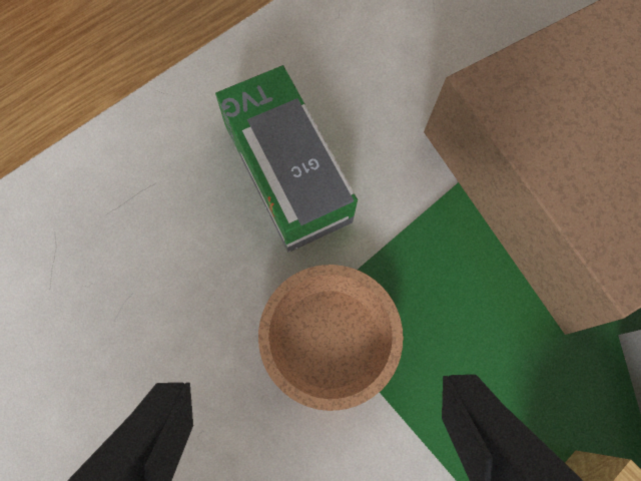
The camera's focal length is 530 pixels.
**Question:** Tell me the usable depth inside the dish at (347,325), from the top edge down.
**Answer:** 0.013 m

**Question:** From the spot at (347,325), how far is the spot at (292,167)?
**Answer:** 0.080 m

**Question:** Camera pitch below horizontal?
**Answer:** 73°

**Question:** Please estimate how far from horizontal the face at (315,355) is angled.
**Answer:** 0°

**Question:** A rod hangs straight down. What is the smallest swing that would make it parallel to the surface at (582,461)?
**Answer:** 0°

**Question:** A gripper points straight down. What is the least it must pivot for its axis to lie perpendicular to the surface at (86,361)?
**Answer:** 0°

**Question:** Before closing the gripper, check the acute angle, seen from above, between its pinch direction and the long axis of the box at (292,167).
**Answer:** 65°

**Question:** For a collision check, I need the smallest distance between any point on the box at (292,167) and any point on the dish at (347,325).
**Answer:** 0.015 m

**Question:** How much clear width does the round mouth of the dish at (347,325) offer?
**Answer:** 0.056 m

